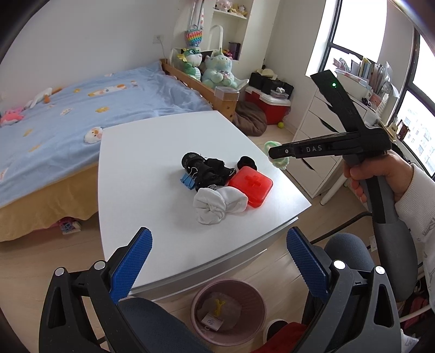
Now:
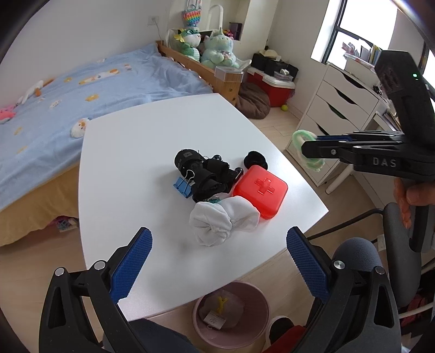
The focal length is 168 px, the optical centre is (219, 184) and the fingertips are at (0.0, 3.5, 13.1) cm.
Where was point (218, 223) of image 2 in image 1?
[215, 203]
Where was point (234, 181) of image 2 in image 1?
[229, 177]
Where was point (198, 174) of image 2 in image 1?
[200, 168]
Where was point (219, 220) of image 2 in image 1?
[216, 201]
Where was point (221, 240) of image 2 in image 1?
[217, 219]
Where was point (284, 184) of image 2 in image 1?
[269, 181]
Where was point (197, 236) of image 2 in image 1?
[199, 215]
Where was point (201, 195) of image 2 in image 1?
[202, 185]
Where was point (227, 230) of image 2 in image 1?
[222, 210]
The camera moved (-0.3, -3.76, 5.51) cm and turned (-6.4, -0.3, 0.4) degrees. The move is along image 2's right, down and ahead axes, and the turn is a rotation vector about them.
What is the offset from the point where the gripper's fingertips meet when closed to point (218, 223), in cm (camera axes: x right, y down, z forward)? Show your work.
Same point in image 1: (215, 203)
Lens distortion: small
With the camera's turn undone = (215, 203) rotated by (6.4, 0.3, -0.4) degrees = (216, 184)
Shift in y = 184 − 223 = -39 px
Pixels from centre = 184 − 184 = 0 px
Depth = (focal length × move down − pixels from centre × move ahead) / shift = (168 × (-3.76) − 0 × 5.51) / (-39) = (-631.68 − 0) / (-39) = -631.68 / (-39) = 16.2 cm
Right of the camera = (x − centre x) × depth / focal length = (218 − 219) × 16.2 / 168 = -0.1 cm
Down from the camera = (y − centre y) × depth / focal length = (223 − 184) × 16.2 / 168 = 3.8 cm
From the fingertips = (right, down, depth) − fingertips = (-0.1, 3.8, 16.2) − (0.0, 3.5, 13.1) = (-0.1, 0.3, 3.1) cm
Would the fingertips close on that exact spot? no
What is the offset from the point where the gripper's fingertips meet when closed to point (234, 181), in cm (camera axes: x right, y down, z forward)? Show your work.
Same point in image 1: (229, 177)
Lens distortion: small
With the camera's turn undone = (229, 177) rotated by (6.4, 0.3, -0.4) degrees = (230, 158)
Shift in y = 158 − 181 = -23 px
Pixels from centre = 158 − 184 = -26 px
Depth = (focal length × move down − pixels from centre × move ahead) / shift = (168 × (-3.76) − (-26) × 5.51) / (-23) = (-631.68 − (-143.26)) / (-23) = -488.42 / (-23) = 21.2 cm
Right of the camera = (x − centre x) × depth / focal length = (234 − 219) × 21.2 / 168 = 1.9 cm
Down from the camera = (y − centre y) × depth / focal length = (181 − 184) × 21.2 / 168 = -0.4 cm
From the fingertips = (right, down, depth) − fingertips = (1.9, -0.4, 21.2) − (0.0, 3.5, 13.1) = (1.9, -3.9, 8.1) cm
Would the fingertips close on that exact spot? no
